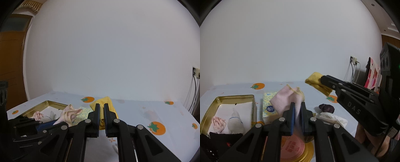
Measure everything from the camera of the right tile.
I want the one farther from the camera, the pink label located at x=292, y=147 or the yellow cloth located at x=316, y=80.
yellow cloth
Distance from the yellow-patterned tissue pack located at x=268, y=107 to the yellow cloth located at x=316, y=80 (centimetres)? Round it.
15
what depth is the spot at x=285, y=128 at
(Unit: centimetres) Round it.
7
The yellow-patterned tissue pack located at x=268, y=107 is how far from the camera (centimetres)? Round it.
19
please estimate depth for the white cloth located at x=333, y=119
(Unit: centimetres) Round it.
20
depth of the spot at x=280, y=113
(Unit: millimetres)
118
